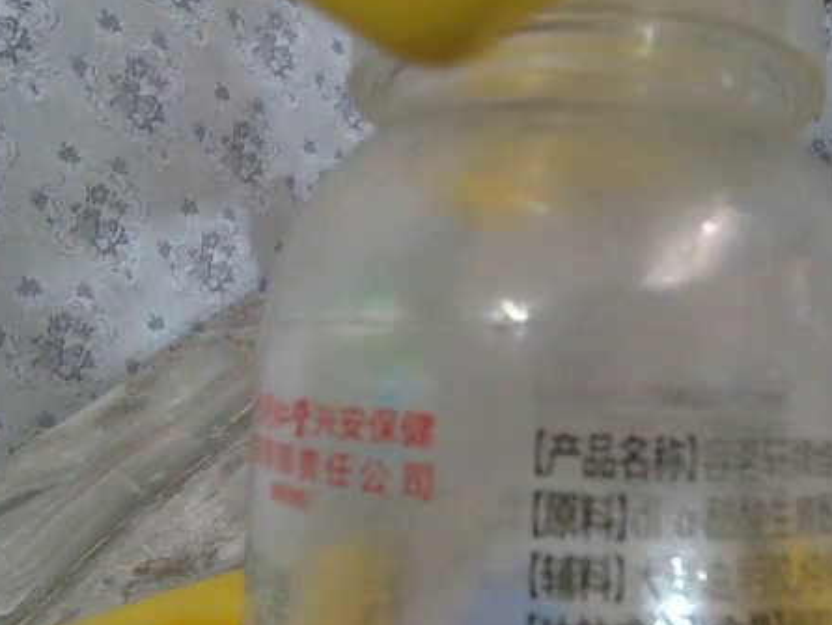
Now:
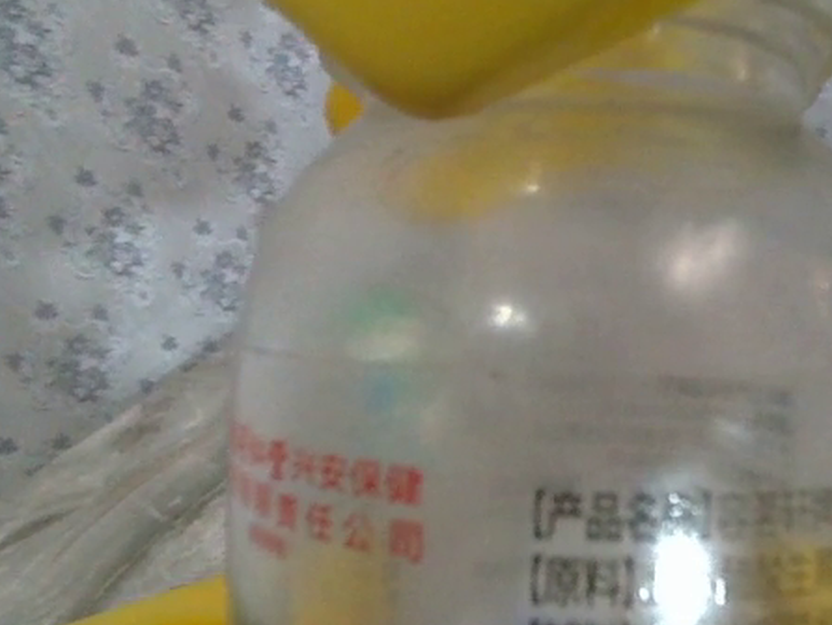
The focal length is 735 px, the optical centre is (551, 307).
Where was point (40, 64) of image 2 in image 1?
[21, 37]
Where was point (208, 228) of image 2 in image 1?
[194, 208]
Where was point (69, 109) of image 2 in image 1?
[52, 84]
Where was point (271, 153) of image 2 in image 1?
[259, 134]
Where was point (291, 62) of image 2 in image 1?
[279, 42]
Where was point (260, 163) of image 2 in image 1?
[248, 143]
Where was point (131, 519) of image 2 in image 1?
[111, 494]
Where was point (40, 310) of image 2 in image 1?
[23, 286]
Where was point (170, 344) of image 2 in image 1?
[157, 323]
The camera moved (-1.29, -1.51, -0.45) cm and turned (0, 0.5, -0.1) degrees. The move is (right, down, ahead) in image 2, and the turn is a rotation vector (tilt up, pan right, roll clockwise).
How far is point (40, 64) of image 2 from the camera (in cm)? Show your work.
In image 1: (21, 37)
Lens distortion: too large to triangulate
Depth ≈ 42.6 cm
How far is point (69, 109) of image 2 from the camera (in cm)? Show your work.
In image 1: (52, 84)
Lens distortion: small
Without the rotation = (52, 84) rotated by (0, -0.5, 0.1) degrees = (43, 82)
Parallax in y = 82 - 109 = -27 px
Pixels from centre = 82 - 307 = -225 px
Depth = (focal length * move down - pixels from centre * move ahead) / parallax = (735 * (-1.51) - (-225) * (-0.45)) / (-27) = (-1109.85 - 101.25) / (-27) = -1211.1 / (-27) = 44.9 cm
